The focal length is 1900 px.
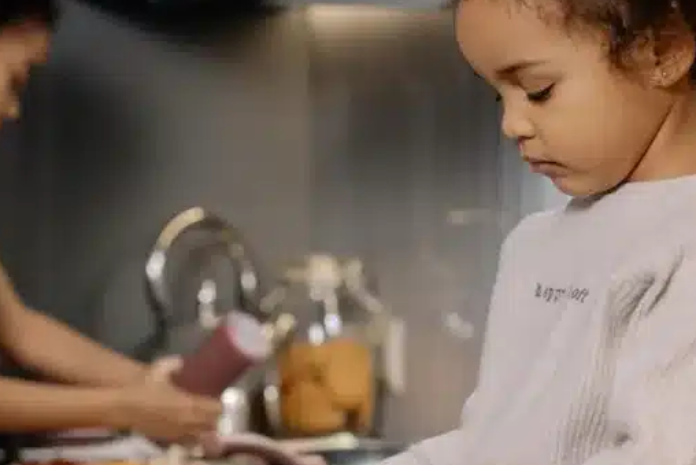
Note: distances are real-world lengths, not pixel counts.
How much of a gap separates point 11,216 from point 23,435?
0.97ft

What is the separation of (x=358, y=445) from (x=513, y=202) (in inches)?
16.4

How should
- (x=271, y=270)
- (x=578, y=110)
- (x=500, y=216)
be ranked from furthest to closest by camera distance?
(x=271, y=270)
(x=500, y=216)
(x=578, y=110)

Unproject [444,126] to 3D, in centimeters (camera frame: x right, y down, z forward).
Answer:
(12, -13, 231)

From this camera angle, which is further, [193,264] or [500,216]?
[193,264]

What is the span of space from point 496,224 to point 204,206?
560 millimetres

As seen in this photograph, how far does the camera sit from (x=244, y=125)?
2628 mm

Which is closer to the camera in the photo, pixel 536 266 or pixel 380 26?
pixel 536 266

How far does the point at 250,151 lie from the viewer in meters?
2.63

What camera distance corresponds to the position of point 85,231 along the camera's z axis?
8.51 ft

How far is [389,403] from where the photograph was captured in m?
2.46

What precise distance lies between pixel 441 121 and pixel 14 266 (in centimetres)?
65

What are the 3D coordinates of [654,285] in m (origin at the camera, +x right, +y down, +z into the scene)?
(0.17, 0.03, 1.06)

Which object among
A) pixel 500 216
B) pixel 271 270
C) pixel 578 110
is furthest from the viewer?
pixel 271 270

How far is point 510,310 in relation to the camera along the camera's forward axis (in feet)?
3.99

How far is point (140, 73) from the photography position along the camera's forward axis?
2590mm

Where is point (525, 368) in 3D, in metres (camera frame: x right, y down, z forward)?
(0.11, 0.08, 1.17)

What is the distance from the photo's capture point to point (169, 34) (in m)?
2.61

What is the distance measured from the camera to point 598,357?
109 centimetres

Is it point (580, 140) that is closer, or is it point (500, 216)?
point (580, 140)

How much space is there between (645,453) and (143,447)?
1440mm

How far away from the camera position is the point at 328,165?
2.59m

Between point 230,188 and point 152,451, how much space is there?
431 mm
